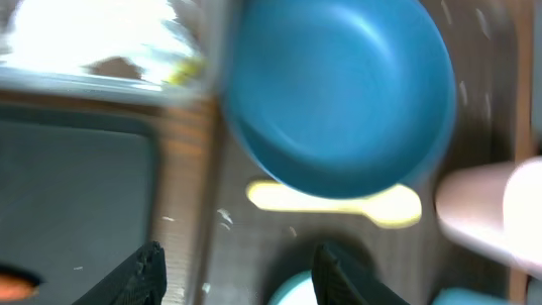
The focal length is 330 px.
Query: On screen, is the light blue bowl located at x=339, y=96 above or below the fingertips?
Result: above
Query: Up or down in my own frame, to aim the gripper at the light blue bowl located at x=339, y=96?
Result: down
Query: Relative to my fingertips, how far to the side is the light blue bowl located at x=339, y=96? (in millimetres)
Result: 101 to the right
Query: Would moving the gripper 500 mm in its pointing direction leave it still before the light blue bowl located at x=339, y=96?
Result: nope
